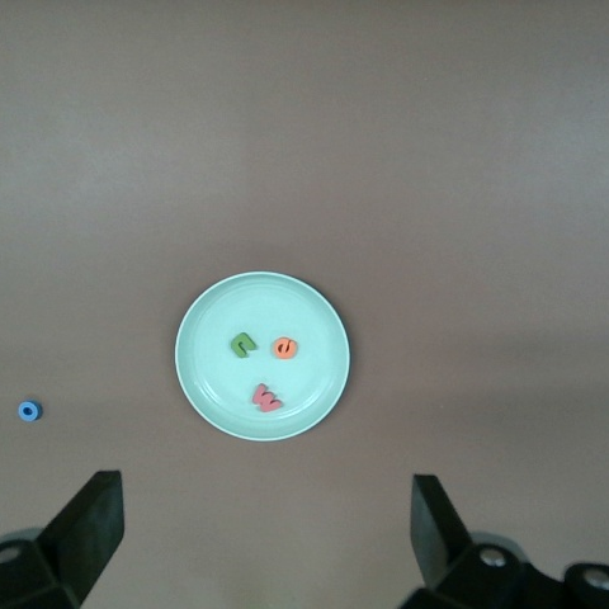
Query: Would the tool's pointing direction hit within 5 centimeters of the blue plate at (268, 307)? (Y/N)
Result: Y
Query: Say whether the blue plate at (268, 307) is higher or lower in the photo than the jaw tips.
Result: higher
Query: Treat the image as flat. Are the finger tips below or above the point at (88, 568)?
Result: above
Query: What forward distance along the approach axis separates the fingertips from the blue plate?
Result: 41.0 centimeters
